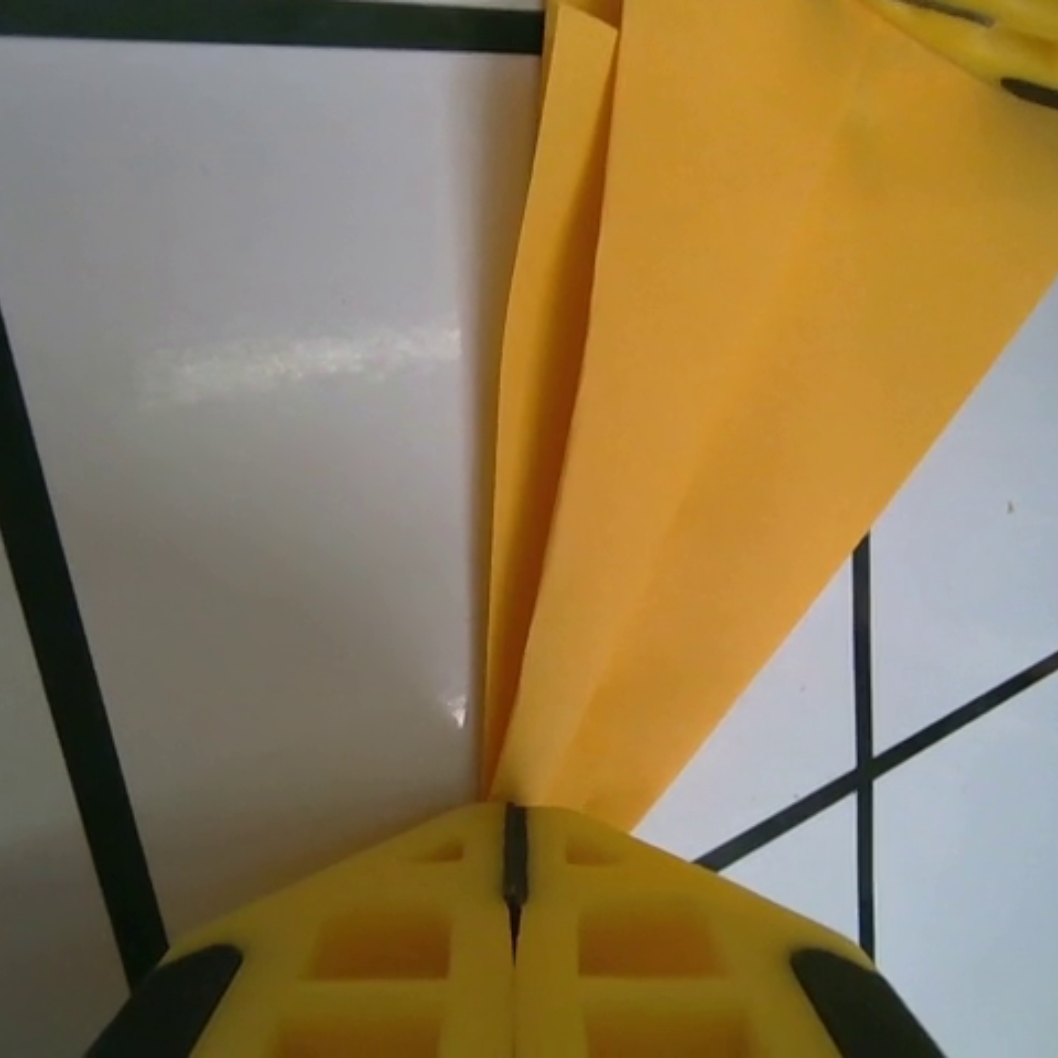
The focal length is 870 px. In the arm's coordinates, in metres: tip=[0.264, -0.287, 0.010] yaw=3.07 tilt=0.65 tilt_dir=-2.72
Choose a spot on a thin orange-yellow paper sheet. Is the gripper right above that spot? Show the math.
Thin orange-yellow paper sheet: at (838, 219)
Going straight down, the gripper lands at: (498, 838)
Error right in the image ≈ 0.047 m
Error up in the image ≈ 0.070 m
Image right, in the arm's axes = (cos(yaw), sin(yaw)) = (cos(3.07), sin(3.07)) = (-0.997, 0.072)
Image up, in the arm's axes = (-sin(yaw), cos(yaw)) = (-0.072, -0.997)
Move = error right × image right + error up × image up = 0.047 × (-0.997, 0.072) + 0.070 × (-0.072, -0.997) = (-0.052, -0.066) m
Goal = tip + move = (0.264, -0.287) + (-0.052, -0.066) = (0.212, -0.353) m
Length of the move = √((-0.052)² + (-0.066)²) = 0.084 m
Lined up (within 0.02 m)? 0.084 ≥ 0.02, so no
